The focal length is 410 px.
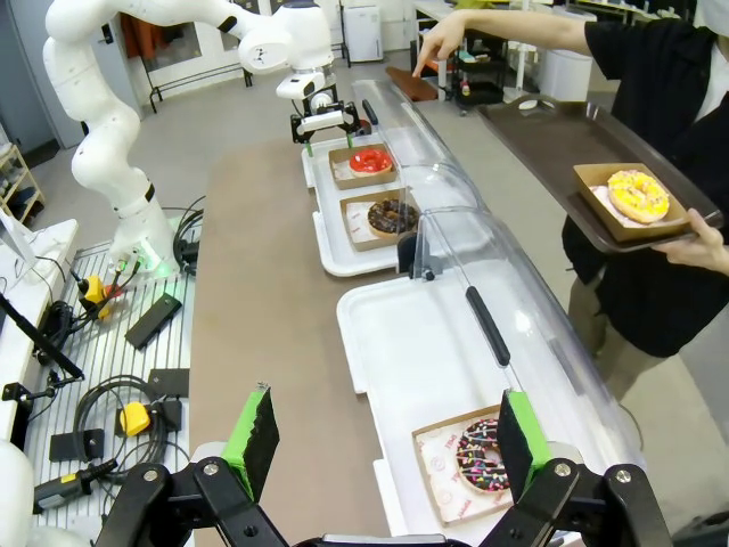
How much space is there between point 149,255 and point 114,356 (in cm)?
26.6

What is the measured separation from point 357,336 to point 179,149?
296.5 cm

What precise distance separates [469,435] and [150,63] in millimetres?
4555

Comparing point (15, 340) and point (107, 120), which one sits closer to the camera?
point (107, 120)

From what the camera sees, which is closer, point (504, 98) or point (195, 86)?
point (504, 98)

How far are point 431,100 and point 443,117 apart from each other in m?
0.32

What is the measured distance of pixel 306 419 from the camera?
545 mm

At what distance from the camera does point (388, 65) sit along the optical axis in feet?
12.15

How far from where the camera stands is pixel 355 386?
21.42 inches

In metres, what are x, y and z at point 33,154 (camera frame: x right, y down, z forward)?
(-3.488, -1.346, 3.204)

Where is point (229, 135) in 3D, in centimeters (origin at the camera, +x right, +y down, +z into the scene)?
(-106.0, -115.2, 298.4)

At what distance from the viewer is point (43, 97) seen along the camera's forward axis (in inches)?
111.20

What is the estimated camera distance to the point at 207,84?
3.87 m

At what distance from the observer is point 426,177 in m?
0.62

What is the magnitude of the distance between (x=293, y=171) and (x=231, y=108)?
2.90m

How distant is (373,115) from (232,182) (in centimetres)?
42.5

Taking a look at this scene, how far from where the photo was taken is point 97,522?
1.788 ft

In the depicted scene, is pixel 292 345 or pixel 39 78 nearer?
pixel 292 345

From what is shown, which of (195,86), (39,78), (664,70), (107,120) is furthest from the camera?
(195,86)

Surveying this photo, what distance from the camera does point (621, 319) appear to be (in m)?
0.67

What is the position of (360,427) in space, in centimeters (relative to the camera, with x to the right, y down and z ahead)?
(-0.6, 19.5, 53.1)

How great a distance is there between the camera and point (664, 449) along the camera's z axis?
1.22m

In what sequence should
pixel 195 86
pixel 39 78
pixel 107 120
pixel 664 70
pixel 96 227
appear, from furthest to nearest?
pixel 195 86 > pixel 39 78 > pixel 96 227 > pixel 107 120 > pixel 664 70
